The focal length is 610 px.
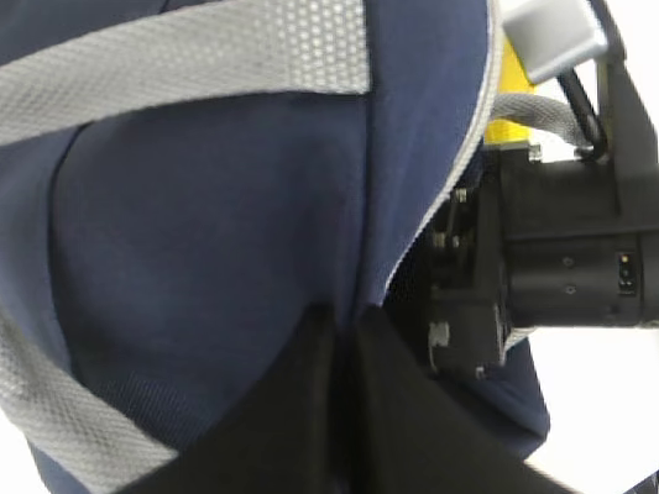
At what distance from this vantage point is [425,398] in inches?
3.31

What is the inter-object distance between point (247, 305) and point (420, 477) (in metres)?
0.068

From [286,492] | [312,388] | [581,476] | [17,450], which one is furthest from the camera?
[581,476]

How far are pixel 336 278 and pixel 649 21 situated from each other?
0.399 metres

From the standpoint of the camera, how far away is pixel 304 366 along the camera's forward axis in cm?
9.2

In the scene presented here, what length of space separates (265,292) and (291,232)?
0.014m

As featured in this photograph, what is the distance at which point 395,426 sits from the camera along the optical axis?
7.6 centimetres

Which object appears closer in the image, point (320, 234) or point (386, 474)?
point (386, 474)

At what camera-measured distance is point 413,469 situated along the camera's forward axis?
6.6 centimetres

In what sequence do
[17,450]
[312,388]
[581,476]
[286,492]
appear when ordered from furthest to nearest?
1. [581,476]
2. [17,450]
3. [312,388]
4. [286,492]

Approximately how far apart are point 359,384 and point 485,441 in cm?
2.5

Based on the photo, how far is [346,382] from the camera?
108 mm

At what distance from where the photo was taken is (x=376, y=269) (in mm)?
111

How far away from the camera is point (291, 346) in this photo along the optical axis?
0.098 m

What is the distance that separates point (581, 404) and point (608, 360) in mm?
43

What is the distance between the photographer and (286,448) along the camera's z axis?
0.230ft

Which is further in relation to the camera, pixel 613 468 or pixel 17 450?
pixel 613 468

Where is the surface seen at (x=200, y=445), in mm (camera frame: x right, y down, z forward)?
(-15, 22, 71)

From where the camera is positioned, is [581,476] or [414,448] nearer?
[414,448]

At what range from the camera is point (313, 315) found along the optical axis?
0.110 metres

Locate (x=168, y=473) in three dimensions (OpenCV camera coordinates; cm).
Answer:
(-1.6, 2.3, 6.4)

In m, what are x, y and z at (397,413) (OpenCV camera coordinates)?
(0.009, 0.022, 0.080)

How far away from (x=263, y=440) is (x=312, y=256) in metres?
0.050
